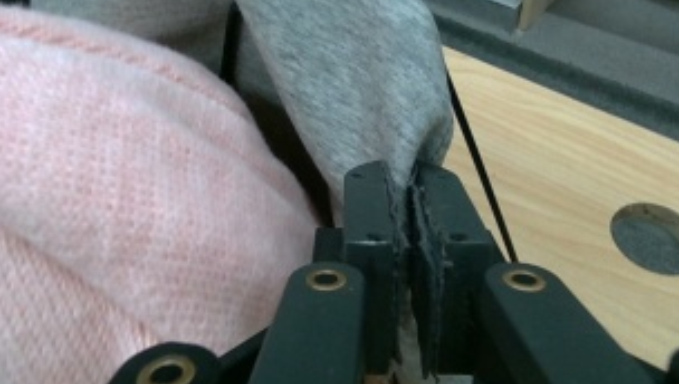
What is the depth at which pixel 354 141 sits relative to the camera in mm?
118

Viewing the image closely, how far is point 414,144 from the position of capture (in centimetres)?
10.9

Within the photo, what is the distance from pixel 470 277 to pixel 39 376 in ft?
0.216

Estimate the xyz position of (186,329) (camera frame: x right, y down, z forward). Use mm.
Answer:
(-21, 19, 69)

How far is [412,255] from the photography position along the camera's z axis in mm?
92

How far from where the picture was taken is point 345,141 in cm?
11.8

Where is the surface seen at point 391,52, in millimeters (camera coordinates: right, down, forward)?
(12, -33, 112)

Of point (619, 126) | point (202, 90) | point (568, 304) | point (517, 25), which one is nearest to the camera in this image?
point (568, 304)

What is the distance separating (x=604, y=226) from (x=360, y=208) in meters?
0.246

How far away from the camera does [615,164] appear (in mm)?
309

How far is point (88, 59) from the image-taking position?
84 mm

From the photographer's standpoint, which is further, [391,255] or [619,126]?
[619,126]

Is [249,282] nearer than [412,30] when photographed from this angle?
Yes

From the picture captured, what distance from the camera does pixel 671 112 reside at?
112.0 centimetres

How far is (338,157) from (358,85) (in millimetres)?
18

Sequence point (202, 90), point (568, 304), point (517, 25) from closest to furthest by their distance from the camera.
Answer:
point (568, 304) → point (202, 90) → point (517, 25)

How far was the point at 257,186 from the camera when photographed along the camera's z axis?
0.316 feet

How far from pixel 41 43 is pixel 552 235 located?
270 millimetres

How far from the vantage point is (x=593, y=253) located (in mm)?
271

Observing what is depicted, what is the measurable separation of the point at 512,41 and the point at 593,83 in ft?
0.853

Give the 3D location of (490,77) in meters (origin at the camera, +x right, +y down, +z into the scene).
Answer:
(0.118, -0.090, 0.373)

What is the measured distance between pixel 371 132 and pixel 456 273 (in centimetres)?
5.0

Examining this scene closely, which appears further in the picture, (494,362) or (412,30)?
(412,30)
